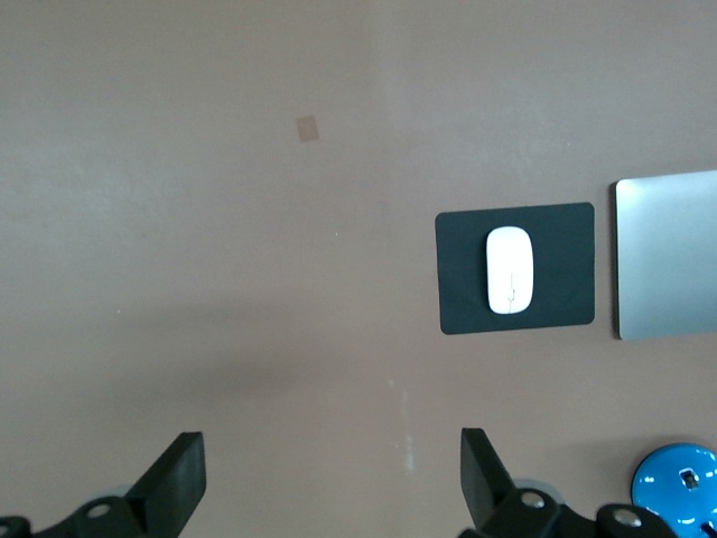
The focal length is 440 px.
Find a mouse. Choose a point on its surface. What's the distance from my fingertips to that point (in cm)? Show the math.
Where the fingertips would meet: at (334, 438), depth ≈ 16.4 cm
Mouse: at (509, 247), depth ≈ 56.2 cm
Forward = object depth − fingertip depth = 56.2 − 16.4 = 39.8 cm
Right of the fingertips ≈ 20.1 cm
Down from the fingertips ≈ -9.7 cm
Total distance = √(forward² + right² + down²) = √(39.8² + 20.1² + (-9.7)²) = 45.6 cm
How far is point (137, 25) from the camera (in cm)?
52.6
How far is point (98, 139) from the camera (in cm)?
54.5
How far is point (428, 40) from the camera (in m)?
0.53
